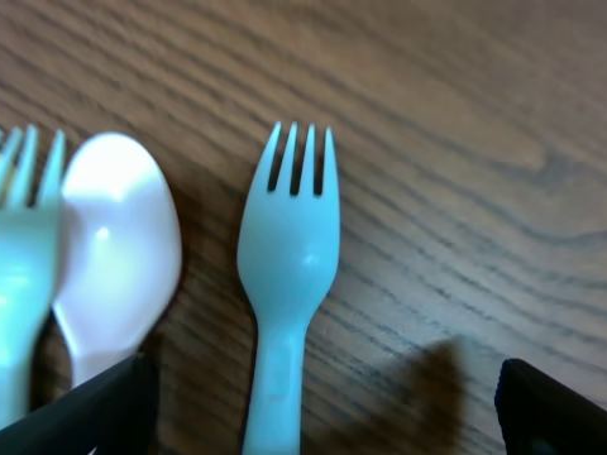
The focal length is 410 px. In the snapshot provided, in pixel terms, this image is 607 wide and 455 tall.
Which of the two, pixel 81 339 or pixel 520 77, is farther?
pixel 520 77

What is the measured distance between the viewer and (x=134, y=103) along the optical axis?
12.2cm

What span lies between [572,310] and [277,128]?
0.099 m

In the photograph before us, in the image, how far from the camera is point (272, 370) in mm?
105

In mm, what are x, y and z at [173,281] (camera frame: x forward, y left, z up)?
(109, 33, -14)

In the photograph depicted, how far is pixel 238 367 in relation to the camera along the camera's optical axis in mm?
110

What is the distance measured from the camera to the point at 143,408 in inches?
3.53

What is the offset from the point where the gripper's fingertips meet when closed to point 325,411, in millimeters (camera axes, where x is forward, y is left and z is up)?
(13, 0, -15)

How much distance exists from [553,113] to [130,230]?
0.127m

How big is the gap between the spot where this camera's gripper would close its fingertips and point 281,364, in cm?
1.5

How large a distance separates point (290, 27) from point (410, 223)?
7.0cm

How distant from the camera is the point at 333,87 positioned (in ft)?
0.403

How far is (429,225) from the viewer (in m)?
0.116

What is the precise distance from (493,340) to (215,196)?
8.8 centimetres

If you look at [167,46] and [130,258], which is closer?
[130,258]

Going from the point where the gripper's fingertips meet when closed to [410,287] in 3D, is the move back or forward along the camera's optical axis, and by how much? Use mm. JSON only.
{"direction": "forward", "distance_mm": 18}

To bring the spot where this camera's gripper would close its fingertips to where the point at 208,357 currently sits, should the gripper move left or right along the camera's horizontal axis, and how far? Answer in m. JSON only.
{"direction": "left", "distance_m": 0.031}

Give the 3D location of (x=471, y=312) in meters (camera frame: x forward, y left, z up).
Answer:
(0.112, -0.047, -0.024)

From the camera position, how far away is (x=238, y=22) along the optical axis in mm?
126

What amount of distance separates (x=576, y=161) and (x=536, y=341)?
0.056 m

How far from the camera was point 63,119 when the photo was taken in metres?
0.122

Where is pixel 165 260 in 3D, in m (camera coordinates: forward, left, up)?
(0.106, 0.035, -0.008)

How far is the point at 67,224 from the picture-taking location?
0.106m

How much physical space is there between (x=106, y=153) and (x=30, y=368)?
59 mm
